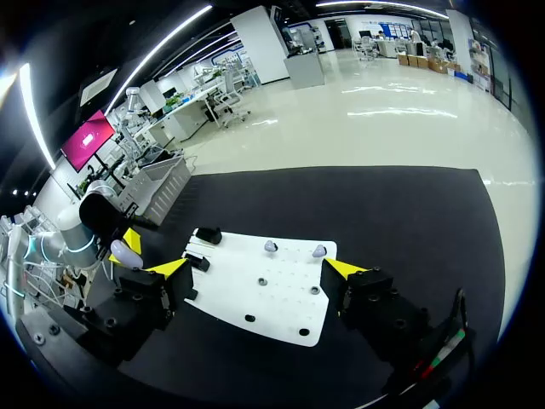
Prompt: How far back from the board at (280, 298) is pixel (301, 141) along the optical axis in cm?
Response: Approximately 168 centimeters.

Prompt: How far back from pixel (401, 191) is pixel (208, 123) along the optical axis in cm?
Response: Approximately 361 centimeters.

Prompt: How far back from the earbuds at (269, 246) is pixel (158, 72) along the optical axis in cm?
Response: Approximately 428 centimeters.

Prompt: How far back from pixel (316, 103) is pixel (138, 80) along the optical axis in cm?
Response: Approximately 154 centimeters.

Prompt: Find the distance between pixel (131, 128) and the camera. [cm]
Response: Depth: 231 centimeters.

Prompt: Could you tell me how far apart the earbuds at (269, 246) and the board at (280, 298) really are in cm?
Response: About 8 centimeters apart.

